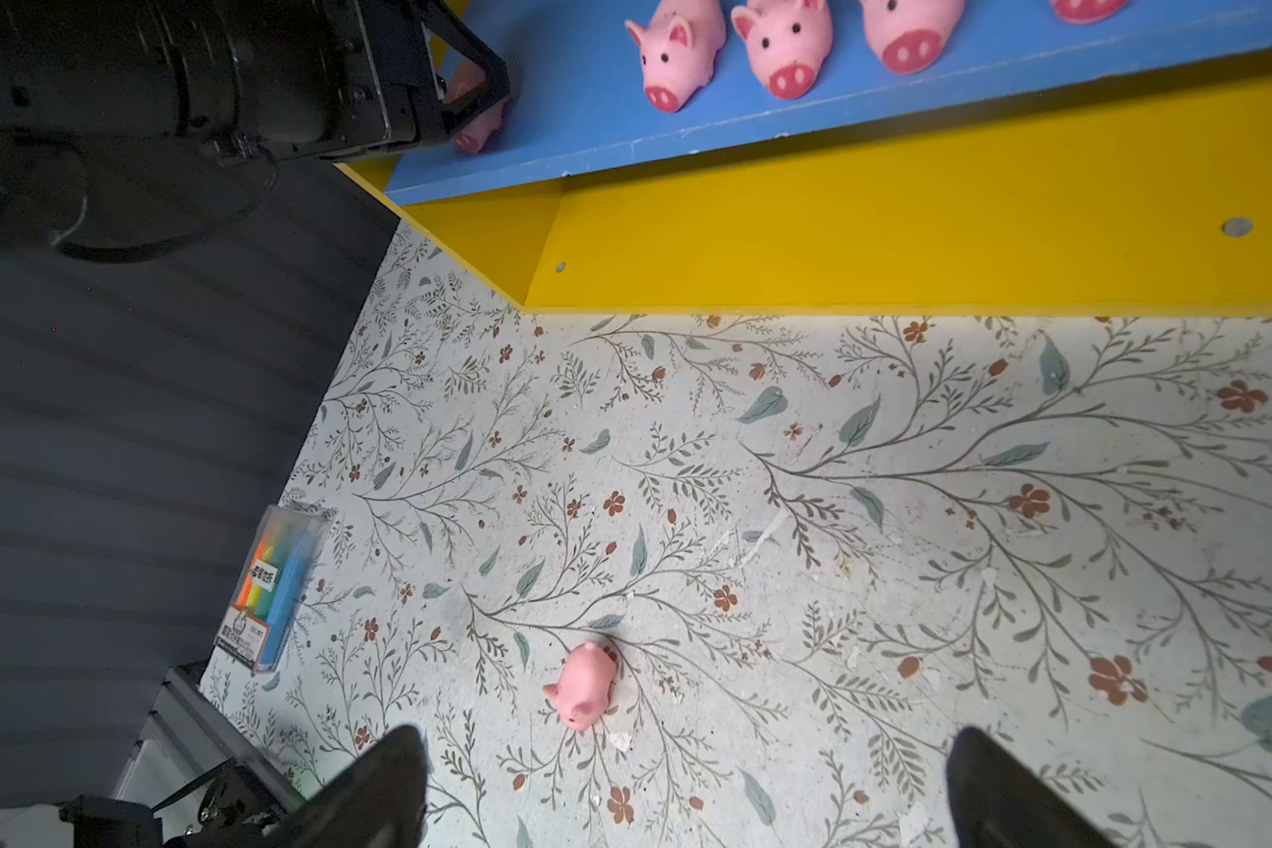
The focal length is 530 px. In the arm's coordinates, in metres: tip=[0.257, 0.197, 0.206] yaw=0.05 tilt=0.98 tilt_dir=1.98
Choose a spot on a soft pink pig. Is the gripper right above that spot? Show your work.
Soft pink pig: at (784, 28)
Going straight down, the gripper lands at: (871, 724)
Offset right in the image ≈ 0.032 m, ignoring height (the point only appears left of the landing spot because of the viewpoint)
Offset up in the image ≈ 0.214 m
Image right, in the arm's axes = (cos(yaw), sin(yaw)) = (cos(0.05), sin(0.05)) = (0.999, 0.050)
Image up, in the arm's axes = (-sin(yaw), cos(yaw)) = (-0.050, 0.999)
Move = offset right × image right + offset up × image up = 0.032 × (0.999, 0.050) + 0.214 × (-0.050, 0.999) = (0.021, 0.215) m
Goal = tip + move = (0.257, 0.197) + (0.021, 0.215) = (0.278, 0.412) m
Distance to move = √(0.021² + 0.215²) = 0.216 m
Lined up (within 0.02 m)? 0.216 ≥ 0.02, so no
